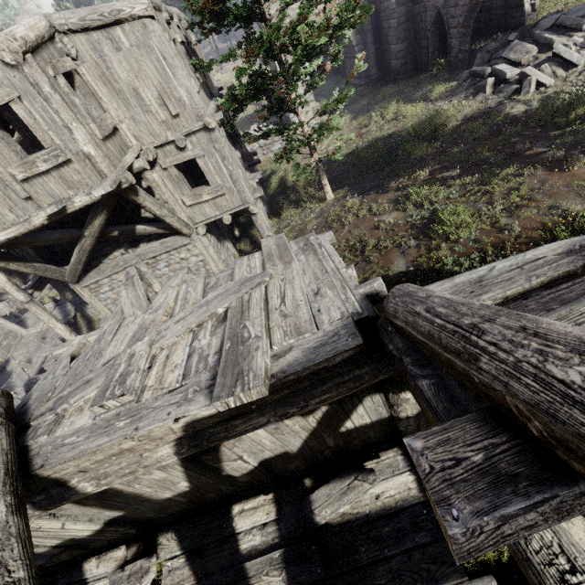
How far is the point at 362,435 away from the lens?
4.23 metres

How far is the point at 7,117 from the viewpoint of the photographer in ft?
24.9

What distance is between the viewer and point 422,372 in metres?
2.20

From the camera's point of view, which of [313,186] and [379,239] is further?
[313,186]

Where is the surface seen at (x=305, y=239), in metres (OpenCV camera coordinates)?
(0.22, -0.89, 4.94)

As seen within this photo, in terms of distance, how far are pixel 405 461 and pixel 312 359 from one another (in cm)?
310

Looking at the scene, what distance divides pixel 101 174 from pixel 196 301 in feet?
15.7

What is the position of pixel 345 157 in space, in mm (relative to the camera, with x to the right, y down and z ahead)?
(2849, -7184, 15586)

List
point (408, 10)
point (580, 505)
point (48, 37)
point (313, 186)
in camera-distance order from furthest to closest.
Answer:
point (408, 10)
point (313, 186)
point (48, 37)
point (580, 505)

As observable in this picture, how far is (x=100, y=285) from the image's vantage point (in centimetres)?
1102

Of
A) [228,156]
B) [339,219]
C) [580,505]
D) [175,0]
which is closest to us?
[580,505]

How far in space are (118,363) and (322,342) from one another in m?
2.55

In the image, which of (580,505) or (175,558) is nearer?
(580,505)

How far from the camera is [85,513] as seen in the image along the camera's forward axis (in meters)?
3.87

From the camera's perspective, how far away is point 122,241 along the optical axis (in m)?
10.0

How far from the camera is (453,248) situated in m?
7.92

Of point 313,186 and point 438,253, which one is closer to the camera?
point 438,253

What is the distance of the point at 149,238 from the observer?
1021cm

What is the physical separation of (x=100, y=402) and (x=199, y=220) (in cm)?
820

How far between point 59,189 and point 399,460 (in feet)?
29.8

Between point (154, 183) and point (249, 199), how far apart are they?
3.00 m

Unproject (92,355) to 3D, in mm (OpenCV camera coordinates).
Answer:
(-2918, 915, 4273)

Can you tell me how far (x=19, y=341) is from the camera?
17016 millimetres
